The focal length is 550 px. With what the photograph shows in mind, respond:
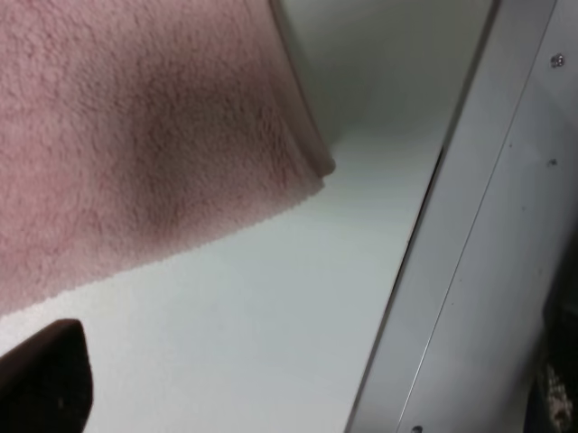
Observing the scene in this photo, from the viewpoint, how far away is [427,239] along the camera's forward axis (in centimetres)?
37.1

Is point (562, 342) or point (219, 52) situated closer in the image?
point (562, 342)

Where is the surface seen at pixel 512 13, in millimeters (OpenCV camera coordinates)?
(136, -128, 345)

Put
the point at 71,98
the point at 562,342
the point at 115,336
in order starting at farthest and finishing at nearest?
the point at 115,336
the point at 71,98
the point at 562,342

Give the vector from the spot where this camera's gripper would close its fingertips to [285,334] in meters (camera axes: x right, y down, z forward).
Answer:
(-0.006, 0.012, 0.078)

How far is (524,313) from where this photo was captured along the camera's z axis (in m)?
0.398

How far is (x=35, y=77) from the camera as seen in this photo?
16.4cm

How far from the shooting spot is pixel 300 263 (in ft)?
0.642

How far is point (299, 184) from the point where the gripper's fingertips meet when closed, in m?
0.074

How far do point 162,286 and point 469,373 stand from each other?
0.963 feet

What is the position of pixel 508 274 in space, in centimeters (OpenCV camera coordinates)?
(15.1, 3.9, 38.8)

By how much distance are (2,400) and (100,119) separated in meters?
0.100

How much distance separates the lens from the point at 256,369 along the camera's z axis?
20.3cm

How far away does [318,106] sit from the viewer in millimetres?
183

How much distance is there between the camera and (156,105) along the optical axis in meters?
0.171

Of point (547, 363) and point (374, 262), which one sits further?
point (374, 262)

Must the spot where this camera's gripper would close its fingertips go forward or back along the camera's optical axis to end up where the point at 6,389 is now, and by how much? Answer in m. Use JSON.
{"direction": "back", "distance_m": 0.032}

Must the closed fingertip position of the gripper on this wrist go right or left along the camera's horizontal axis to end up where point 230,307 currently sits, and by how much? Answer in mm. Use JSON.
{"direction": "left", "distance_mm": 26}

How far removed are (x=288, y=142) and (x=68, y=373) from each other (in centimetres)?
9.8

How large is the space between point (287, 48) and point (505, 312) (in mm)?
294

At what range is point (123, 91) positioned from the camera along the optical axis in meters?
0.168

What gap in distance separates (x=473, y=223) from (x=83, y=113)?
0.916 feet

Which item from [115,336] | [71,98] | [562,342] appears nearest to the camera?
[562,342]

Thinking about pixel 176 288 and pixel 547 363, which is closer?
pixel 547 363

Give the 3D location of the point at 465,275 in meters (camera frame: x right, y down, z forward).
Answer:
(0.119, 0.039, 0.383)

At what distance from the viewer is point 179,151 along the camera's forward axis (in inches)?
6.87

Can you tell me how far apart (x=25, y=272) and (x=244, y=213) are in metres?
0.071
